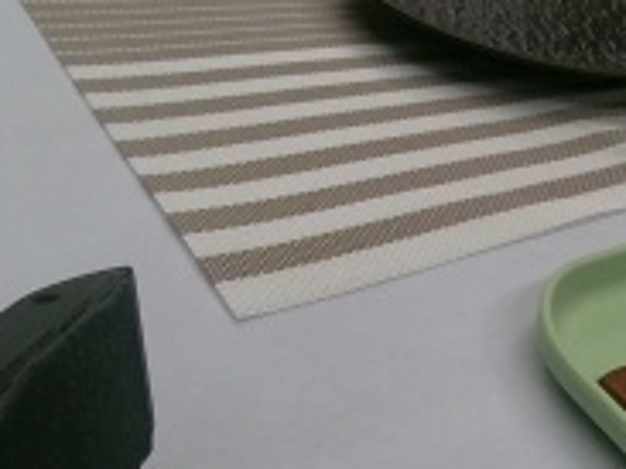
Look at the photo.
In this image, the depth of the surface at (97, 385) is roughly 82mm.
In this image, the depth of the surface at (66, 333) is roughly 77mm.
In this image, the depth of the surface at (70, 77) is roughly 294mm.
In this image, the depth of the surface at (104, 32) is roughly 328mm.
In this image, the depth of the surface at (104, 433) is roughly 83mm.
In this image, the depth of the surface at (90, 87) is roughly 289mm.
